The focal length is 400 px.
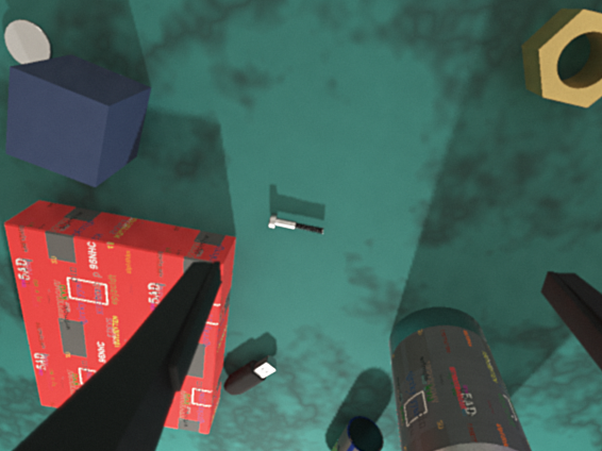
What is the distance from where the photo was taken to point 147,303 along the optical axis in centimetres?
21.5

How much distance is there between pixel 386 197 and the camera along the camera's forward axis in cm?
19.9

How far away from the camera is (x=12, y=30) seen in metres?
0.176

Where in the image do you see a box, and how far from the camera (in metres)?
[110, 295], 0.215 metres

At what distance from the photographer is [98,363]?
242 millimetres

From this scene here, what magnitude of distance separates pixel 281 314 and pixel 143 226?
0.093m

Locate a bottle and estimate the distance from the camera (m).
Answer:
(452, 399), 0.179 m

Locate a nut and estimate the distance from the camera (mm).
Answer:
[599, 63], 150 mm

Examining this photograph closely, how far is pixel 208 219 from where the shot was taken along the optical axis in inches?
8.51

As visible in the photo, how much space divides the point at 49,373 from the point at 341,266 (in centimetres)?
18.5

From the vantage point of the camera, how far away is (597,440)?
0.895 ft

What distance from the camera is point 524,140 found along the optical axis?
177mm

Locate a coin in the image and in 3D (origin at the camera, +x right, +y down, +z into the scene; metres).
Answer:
(28, 42), at (-0.119, -0.081, 0.177)

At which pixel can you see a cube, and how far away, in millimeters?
[74, 117], 156 millimeters

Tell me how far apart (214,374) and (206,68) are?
169 mm

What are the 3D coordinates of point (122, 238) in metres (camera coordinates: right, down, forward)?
(-0.087, 0.006, 0.203)

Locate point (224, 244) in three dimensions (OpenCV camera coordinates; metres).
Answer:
(-0.039, 0.009, 0.212)

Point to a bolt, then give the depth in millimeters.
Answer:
(293, 224), 206 millimeters

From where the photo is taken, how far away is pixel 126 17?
17.0 cm

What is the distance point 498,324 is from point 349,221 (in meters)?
0.110
